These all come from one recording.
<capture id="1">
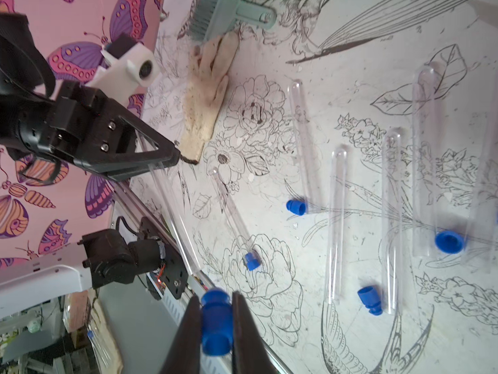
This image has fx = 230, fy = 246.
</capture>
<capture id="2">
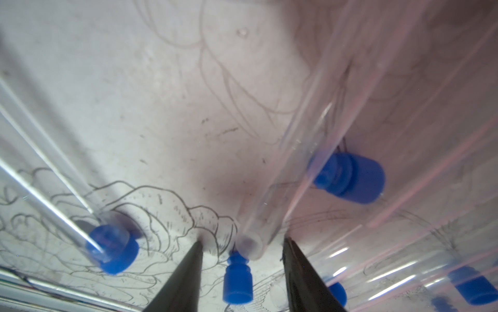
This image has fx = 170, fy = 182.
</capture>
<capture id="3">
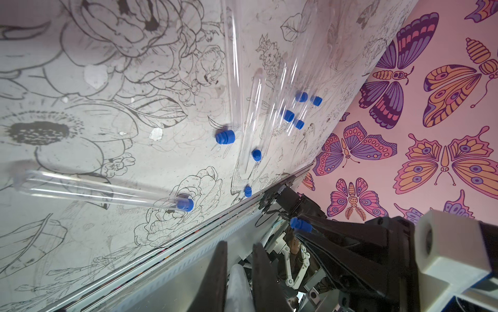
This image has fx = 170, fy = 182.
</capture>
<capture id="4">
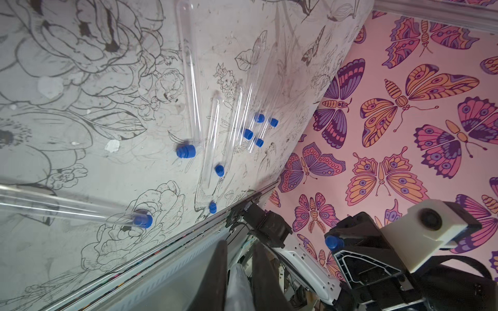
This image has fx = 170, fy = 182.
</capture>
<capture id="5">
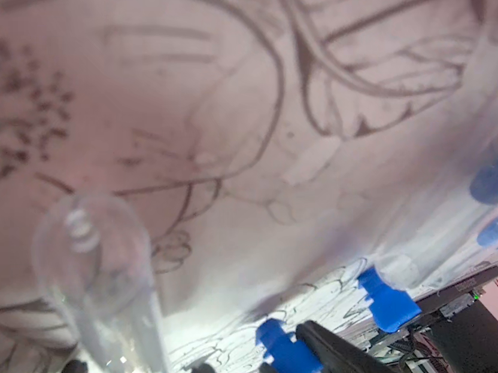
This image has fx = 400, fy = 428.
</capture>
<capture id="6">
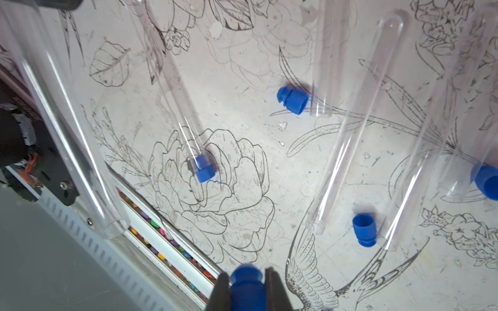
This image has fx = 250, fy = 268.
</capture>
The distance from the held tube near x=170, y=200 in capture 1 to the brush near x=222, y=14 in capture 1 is 0.329 metres.
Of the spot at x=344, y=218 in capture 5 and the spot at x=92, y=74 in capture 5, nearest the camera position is the spot at x=92, y=74 in capture 5.
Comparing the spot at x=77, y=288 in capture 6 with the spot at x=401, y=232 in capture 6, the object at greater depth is the spot at x=77, y=288 in capture 6.
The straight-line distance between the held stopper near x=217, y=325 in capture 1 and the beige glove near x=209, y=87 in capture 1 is 0.359 metres.
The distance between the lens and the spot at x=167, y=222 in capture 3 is 0.237 metres.
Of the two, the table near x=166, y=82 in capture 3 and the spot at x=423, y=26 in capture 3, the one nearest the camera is the table near x=166, y=82 in capture 3.
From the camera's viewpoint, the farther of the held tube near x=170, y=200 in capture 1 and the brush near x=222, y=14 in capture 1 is the held tube.
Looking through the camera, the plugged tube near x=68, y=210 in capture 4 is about 0.151 metres away.
